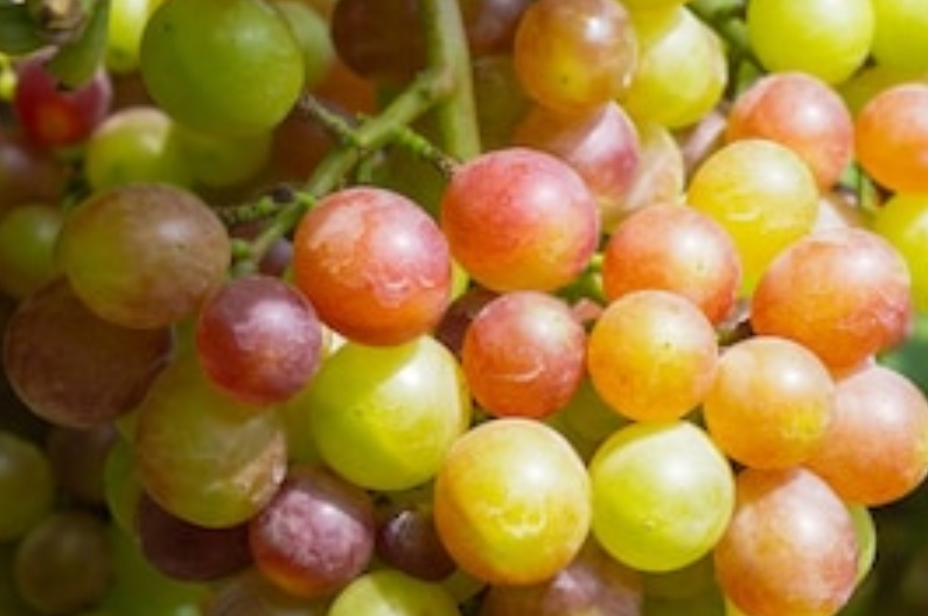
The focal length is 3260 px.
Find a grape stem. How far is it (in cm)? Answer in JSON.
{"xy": [435, 1], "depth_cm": 43.4}
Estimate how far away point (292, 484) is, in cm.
42.2
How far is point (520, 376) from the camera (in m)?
0.412
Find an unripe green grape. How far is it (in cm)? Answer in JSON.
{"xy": [204, 449], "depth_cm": 41.3}
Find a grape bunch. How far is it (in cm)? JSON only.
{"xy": [537, 544], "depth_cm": 40.3}
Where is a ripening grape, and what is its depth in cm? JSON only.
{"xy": [145, 253], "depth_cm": 40.9}
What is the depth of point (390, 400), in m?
0.410
